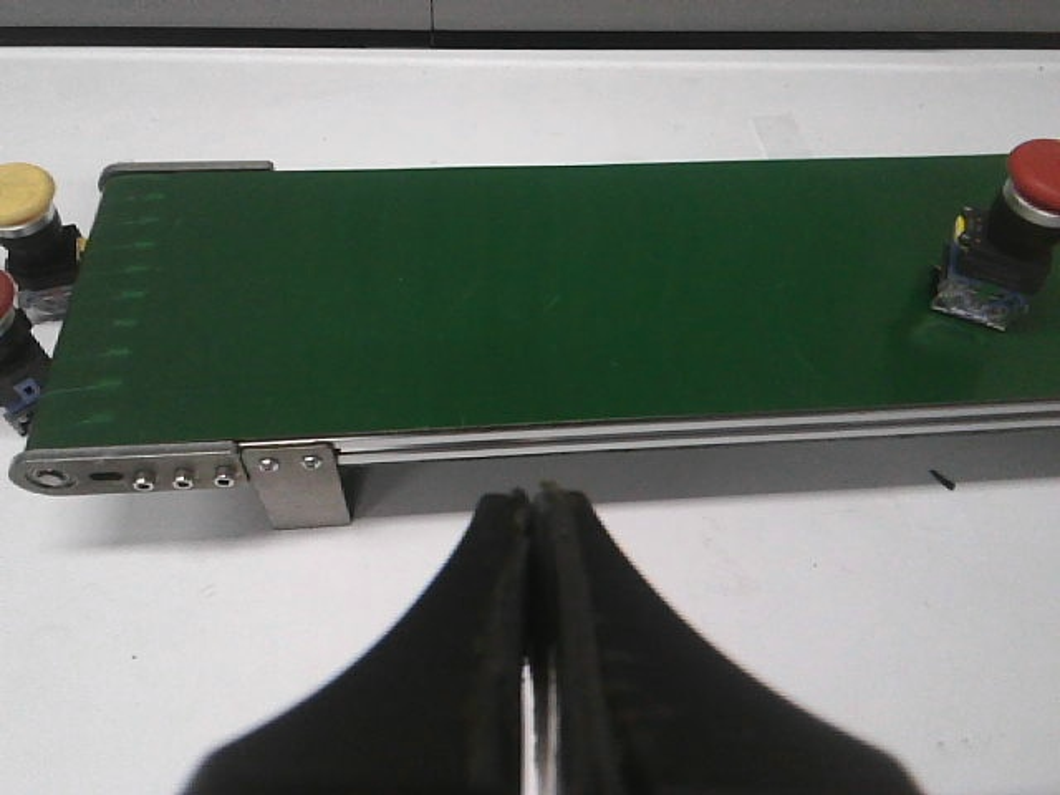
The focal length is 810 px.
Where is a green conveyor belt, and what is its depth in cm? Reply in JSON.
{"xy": [255, 305], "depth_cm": 34.2}
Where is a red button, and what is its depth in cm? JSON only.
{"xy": [1035, 158], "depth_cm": 32.1}
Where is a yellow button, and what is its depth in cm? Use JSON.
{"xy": [27, 186], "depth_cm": 36.5}
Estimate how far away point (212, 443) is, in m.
0.30
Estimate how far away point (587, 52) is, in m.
0.58
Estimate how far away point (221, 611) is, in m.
0.34
